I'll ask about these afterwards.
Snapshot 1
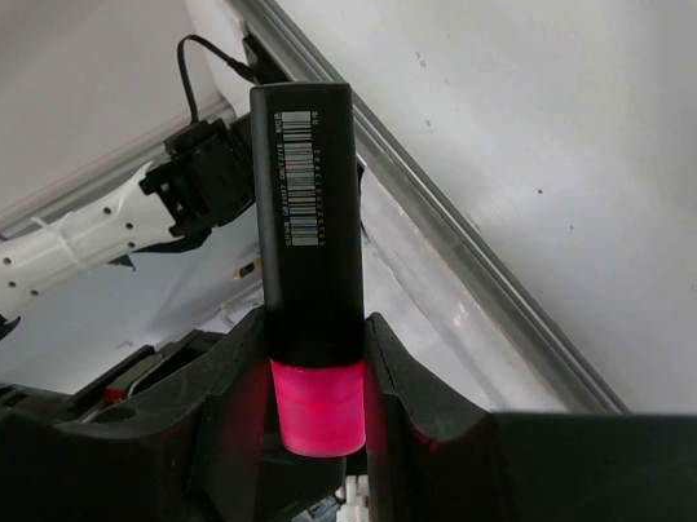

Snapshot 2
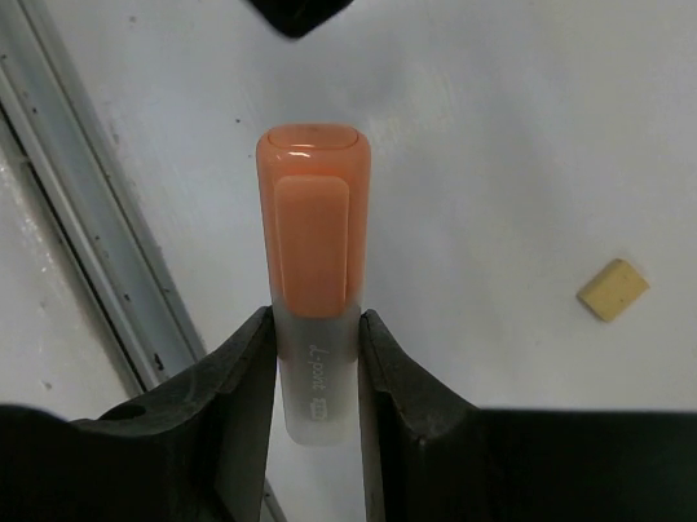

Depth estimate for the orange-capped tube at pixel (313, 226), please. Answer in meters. 0.103m
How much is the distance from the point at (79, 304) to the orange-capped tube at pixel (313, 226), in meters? 0.271m
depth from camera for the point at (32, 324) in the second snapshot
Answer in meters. 0.318m
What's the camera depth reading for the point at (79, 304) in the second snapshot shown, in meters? 0.317m
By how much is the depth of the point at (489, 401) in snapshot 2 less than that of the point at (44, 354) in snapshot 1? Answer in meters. 1.987m
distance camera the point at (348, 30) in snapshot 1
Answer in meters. 0.313m
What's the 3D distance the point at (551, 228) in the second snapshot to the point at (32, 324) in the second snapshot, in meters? 0.328m
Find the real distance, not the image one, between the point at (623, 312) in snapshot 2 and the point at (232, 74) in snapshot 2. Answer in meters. 0.274m
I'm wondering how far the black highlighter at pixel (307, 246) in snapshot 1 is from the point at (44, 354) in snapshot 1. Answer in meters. 2.629m
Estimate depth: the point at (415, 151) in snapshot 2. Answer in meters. 0.297m
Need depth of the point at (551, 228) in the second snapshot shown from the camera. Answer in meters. 0.302m
